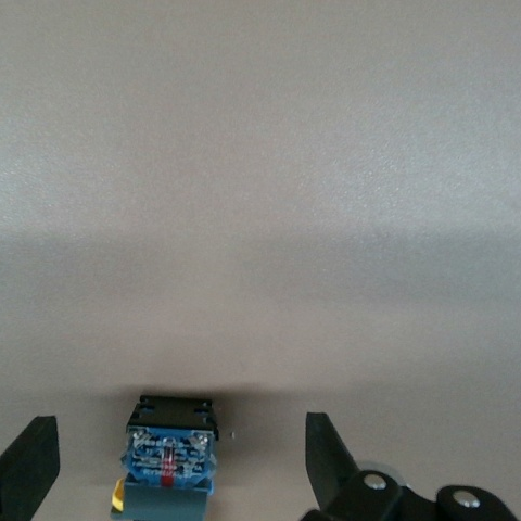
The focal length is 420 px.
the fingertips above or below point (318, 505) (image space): above
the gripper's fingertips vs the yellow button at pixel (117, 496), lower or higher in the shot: higher
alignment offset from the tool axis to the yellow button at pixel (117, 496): left by 1.1 inches; down by 1.2 inches
